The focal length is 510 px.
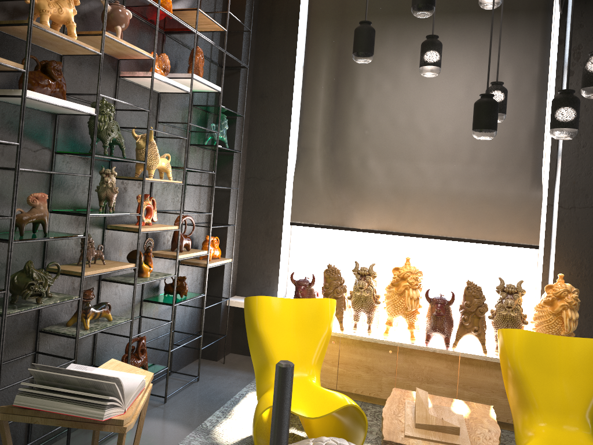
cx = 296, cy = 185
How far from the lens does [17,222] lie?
2.50 meters

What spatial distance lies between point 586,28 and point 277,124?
8.93 ft

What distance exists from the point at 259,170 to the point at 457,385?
2552mm

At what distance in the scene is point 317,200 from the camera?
4818mm

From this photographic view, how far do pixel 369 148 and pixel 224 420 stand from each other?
2554mm

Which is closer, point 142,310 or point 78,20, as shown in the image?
point 78,20

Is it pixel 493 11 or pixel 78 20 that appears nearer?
pixel 493 11

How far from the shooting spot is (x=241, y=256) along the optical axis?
503 cm

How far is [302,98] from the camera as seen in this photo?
16.2 ft

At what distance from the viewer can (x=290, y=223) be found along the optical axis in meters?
4.90

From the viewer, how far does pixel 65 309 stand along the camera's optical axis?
121 inches

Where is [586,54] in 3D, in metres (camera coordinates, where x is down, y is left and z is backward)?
(-1.02, -2.27, -4.00)

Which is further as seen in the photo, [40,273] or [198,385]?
[198,385]

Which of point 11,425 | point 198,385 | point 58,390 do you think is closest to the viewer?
point 58,390

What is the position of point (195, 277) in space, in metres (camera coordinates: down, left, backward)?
(0.83, 0.91, -4.61)

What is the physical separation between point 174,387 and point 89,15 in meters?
2.81

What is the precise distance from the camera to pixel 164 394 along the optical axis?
3.90 m

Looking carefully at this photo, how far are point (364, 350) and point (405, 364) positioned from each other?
33 centimetres

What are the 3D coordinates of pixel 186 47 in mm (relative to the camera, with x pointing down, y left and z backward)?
(-1129, 902, -4188)

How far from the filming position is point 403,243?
15.9 ft

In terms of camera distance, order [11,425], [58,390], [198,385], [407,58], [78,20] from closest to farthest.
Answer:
1. [58,390]
2. [11,425]
3. [78,20]
4. [198,385]
5. [407,58]

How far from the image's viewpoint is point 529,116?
4312mm

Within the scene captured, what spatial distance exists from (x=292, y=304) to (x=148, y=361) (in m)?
1.31
